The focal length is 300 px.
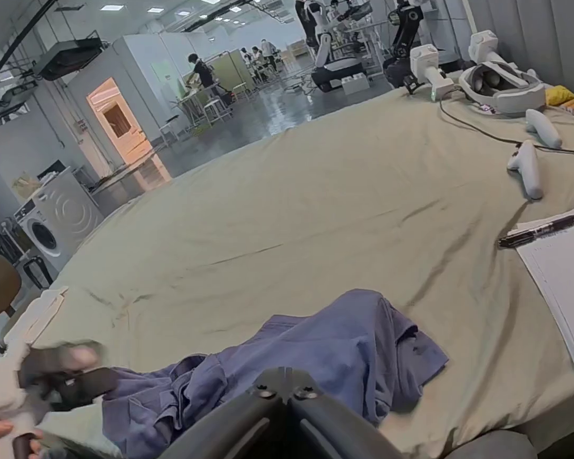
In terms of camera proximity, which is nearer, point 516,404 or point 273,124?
point 516,404

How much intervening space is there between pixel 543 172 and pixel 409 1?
2.458 metres

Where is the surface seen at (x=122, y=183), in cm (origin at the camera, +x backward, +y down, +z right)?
(-533.0, -93.4, -326.4)

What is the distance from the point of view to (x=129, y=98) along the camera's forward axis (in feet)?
20.217

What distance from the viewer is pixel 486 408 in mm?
198

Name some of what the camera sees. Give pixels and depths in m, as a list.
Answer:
- shirt (306, 361): 0.259 m

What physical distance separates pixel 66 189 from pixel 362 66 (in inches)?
148.07

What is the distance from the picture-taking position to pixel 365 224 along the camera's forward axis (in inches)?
18.98

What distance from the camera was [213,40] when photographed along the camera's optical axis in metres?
6.216

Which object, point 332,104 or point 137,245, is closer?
point 137,245

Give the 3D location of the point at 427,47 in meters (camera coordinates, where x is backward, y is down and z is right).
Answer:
(-0.795, -0.599, 0.457)

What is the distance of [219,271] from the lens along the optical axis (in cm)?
54.3

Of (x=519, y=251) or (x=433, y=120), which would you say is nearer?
(x=519, y=251)

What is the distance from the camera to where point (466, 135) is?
579mm

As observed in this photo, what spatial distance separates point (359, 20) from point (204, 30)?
181.67 inches

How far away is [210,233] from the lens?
68.5 centimetres

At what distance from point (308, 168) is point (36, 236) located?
299.2 cm

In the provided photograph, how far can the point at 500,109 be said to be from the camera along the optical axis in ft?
1.868
